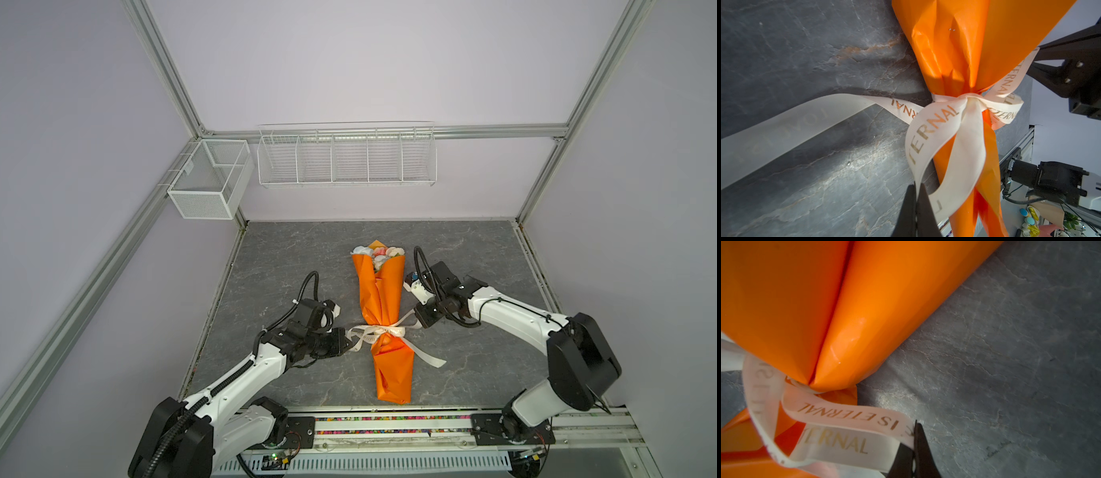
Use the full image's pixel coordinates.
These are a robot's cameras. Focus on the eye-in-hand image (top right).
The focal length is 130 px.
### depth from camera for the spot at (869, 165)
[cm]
approx. 14.3 cm

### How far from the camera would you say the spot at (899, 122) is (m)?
approx. 0.161 m

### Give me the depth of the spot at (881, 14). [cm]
approx. 13.5 cm

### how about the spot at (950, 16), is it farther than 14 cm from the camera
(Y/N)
N

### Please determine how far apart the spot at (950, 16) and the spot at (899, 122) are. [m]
approx. 0.107 m

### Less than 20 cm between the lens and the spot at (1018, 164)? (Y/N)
N

